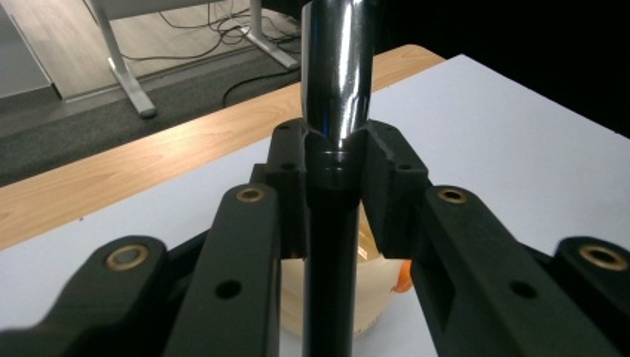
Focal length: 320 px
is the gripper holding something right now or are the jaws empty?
Holding something
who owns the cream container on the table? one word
Unknown
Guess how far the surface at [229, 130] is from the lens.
402 millimeters
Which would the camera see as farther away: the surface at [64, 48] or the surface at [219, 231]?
the surface at [64, 48]
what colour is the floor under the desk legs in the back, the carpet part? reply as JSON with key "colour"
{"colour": "dark grey"}
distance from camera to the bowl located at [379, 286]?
167 millimeters
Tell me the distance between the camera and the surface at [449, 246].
66 millimeters
